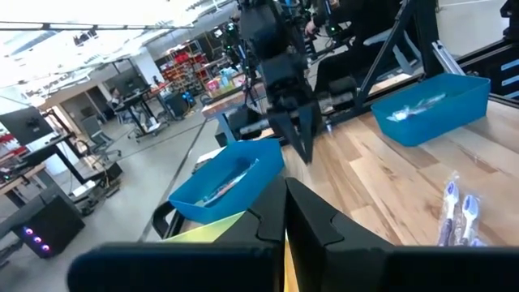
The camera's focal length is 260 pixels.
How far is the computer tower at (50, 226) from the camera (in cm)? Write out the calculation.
Actual span ≈ 48.9 cm
Endpoints: (34, 211), (68, 243)
Span in pixels = √((68 − 34)² + (243 − 211)²) = 47 px
Distance from the camera = focal length × actual span / span in pixels = 260 × 48.9 / 47 = 270.5 cm
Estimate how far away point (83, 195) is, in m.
3.601
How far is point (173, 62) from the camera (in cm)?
525.1
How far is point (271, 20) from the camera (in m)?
0.342
